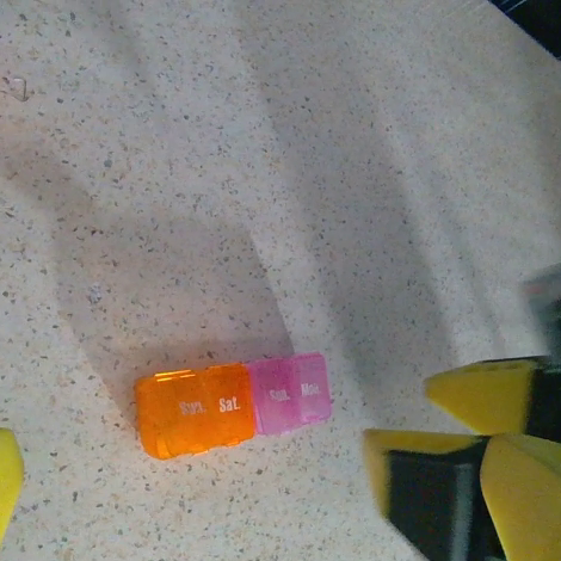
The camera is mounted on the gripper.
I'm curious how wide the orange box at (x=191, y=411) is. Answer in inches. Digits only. 1.6
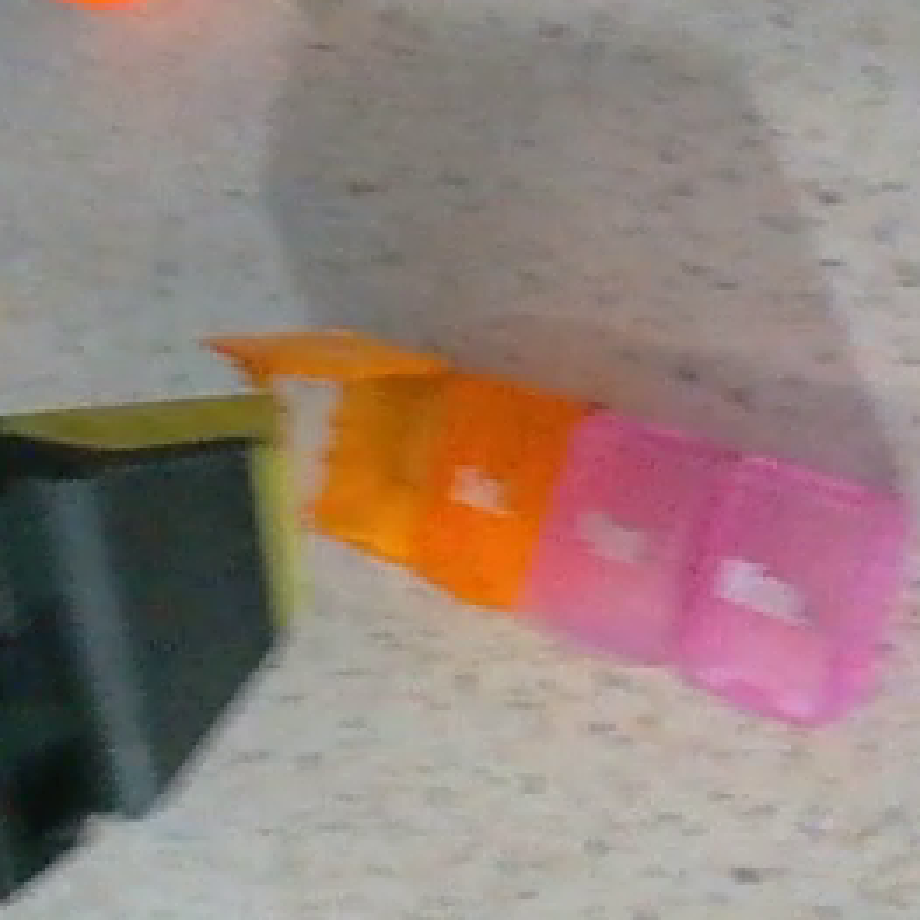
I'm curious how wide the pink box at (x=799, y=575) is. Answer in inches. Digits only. 1.2
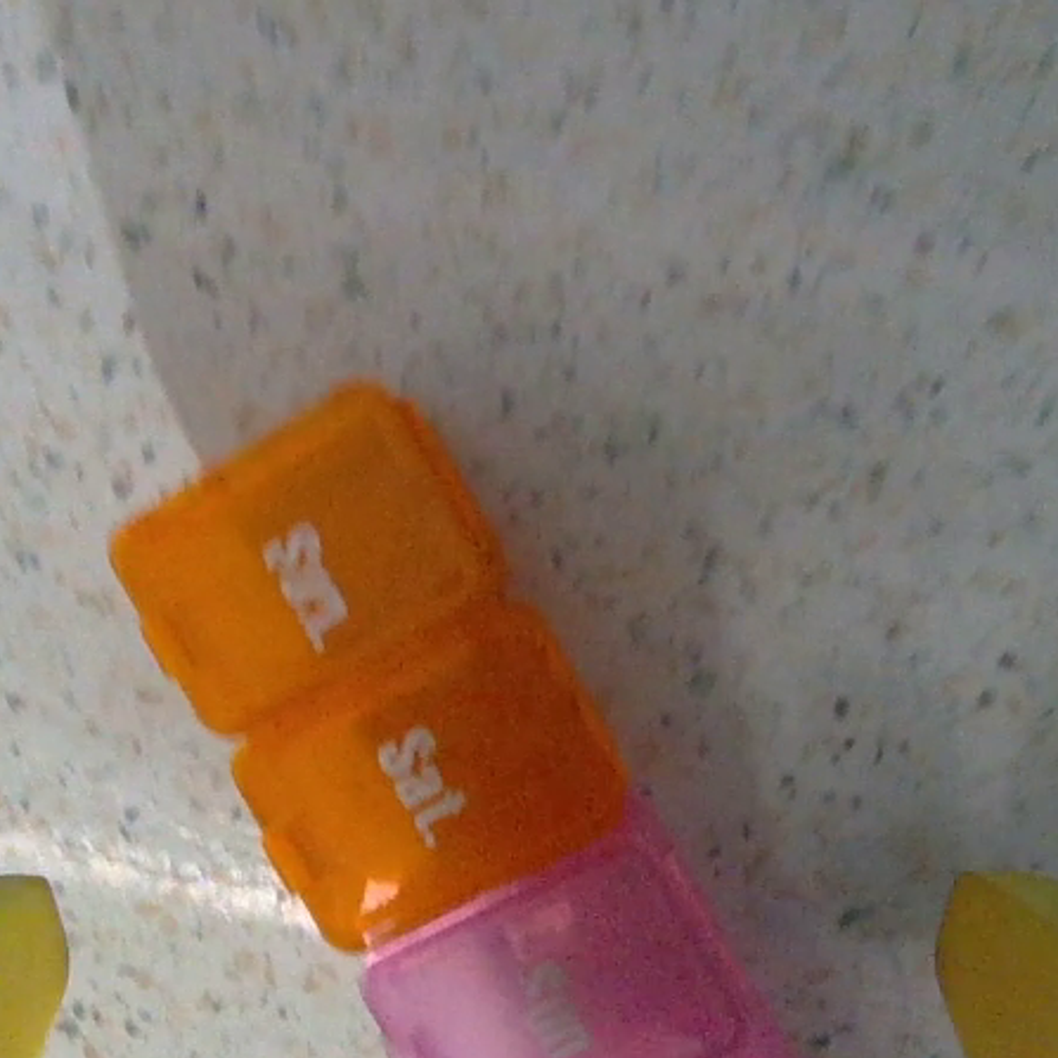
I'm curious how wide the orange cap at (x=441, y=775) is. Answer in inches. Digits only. 1.1
